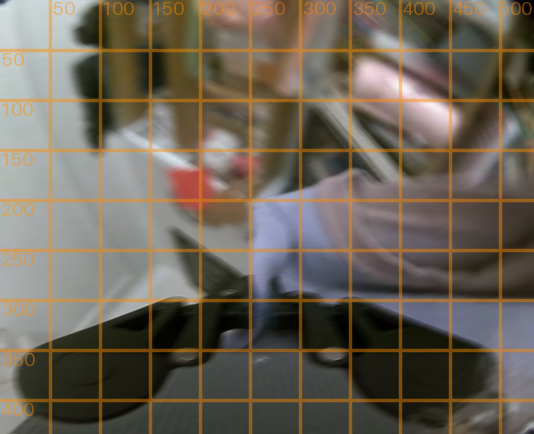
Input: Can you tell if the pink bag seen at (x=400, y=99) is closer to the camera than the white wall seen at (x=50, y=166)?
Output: Yes
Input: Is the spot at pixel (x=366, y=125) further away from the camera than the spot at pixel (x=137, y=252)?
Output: No
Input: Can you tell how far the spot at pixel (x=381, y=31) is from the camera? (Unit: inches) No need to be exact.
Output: Roughly 9 in
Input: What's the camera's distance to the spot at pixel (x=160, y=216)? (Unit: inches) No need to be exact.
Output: Roughly 76 in
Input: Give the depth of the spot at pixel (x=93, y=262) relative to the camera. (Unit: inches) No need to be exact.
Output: Roughly 68 in
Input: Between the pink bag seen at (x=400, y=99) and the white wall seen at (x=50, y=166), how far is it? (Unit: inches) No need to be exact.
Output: Roughly 65 in
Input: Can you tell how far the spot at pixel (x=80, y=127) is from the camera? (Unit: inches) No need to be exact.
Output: Roughly 44 in
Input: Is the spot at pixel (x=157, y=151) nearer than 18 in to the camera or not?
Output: No
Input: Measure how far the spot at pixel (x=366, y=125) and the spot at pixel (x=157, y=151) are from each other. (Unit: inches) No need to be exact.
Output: Roughly 25 in
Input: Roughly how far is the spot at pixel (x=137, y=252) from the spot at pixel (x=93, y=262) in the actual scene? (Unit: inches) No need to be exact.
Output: Roughly 20 in
